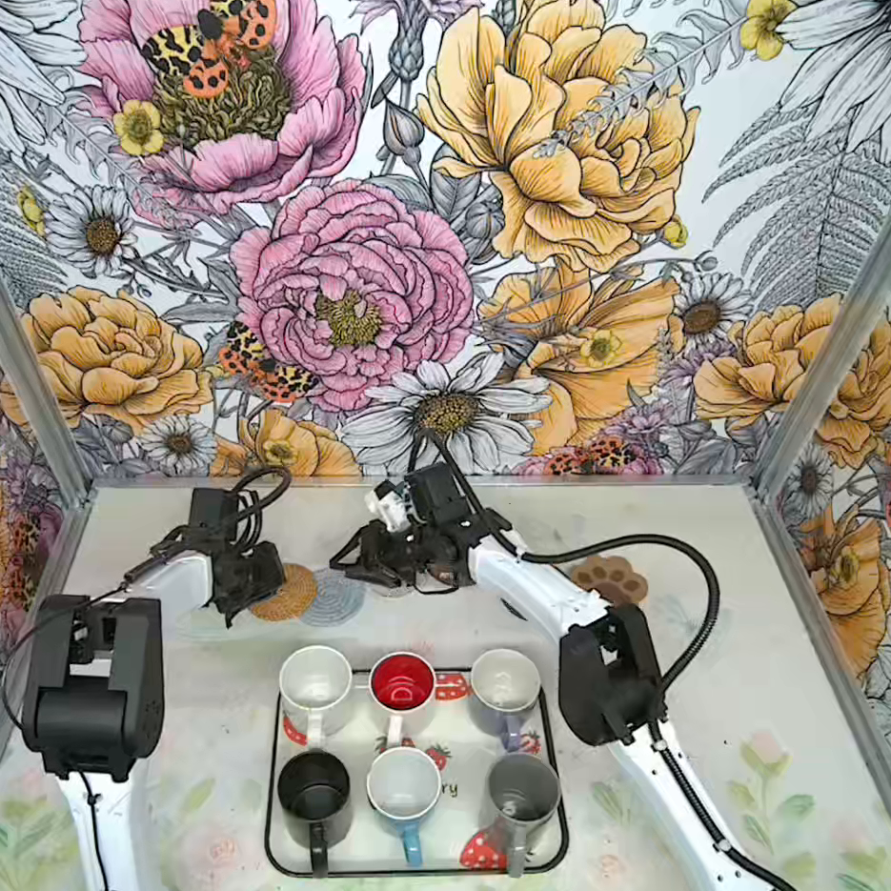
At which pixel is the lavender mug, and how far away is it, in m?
(510, 679), 0.934 m
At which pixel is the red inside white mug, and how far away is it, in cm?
(402, 684), 96.5 cm
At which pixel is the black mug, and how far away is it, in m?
(313, 793), 0.875 m
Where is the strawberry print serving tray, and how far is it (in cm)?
(447, 797), 89.2 cm
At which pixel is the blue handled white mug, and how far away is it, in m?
(403, 784), 0.859 m
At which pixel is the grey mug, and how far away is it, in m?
(522, 793), 0.860 m
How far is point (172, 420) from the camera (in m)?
1.203
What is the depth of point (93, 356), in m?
1.098
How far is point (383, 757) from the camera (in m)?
0.812
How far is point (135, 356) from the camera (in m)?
1.098
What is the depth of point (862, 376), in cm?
104.6
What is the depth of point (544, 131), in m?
0.874
